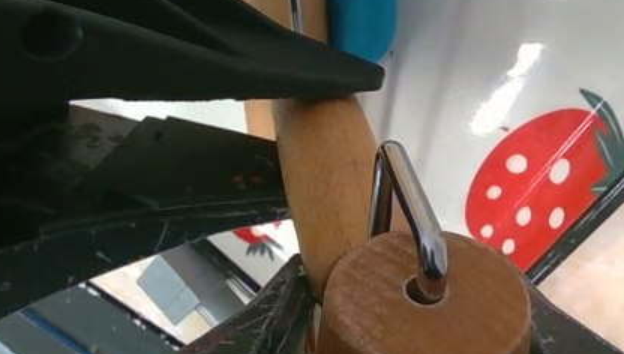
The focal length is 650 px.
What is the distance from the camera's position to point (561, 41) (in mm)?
185

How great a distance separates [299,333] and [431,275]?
0.092 feet

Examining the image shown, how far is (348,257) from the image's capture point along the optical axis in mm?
89

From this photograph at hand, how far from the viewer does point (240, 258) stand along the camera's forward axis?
1.034 ft

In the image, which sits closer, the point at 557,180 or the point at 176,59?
the point at 176,59

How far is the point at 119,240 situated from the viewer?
144 millimetres

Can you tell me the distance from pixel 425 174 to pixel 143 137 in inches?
4.17

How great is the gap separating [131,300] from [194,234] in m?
0.266

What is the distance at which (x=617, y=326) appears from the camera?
0.218 metres

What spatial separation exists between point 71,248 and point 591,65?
146 mm

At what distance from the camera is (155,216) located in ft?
0.477

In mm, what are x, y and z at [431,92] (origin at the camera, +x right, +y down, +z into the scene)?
(41, -29, 220)

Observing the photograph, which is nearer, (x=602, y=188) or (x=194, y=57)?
(x=194, y=57)

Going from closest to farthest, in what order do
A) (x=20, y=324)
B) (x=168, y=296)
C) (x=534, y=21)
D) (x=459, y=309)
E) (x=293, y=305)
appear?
(x=459, y=309), (x=293, y=305), (x=534, y=21), (x=168, y=296), (x=20, y=324)

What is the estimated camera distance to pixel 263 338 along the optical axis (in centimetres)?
9.5

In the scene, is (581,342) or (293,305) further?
(293,305)

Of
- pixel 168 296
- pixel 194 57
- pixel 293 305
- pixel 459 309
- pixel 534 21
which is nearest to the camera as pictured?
pixel 459 309

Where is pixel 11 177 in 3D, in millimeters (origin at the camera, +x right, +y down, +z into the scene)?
(-61, 0, 147)

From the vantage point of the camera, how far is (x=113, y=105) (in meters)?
0.306

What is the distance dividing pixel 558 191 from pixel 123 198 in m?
0.135

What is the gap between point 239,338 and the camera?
0.316 ft

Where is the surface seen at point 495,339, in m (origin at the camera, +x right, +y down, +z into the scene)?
(0.023, 0.020, 0.078)
